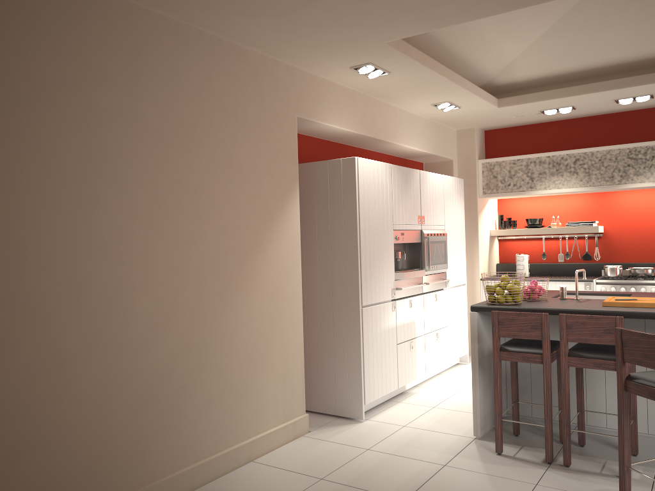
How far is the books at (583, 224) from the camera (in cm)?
730.8
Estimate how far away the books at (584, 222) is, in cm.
731.6
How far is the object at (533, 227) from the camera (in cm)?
768.6
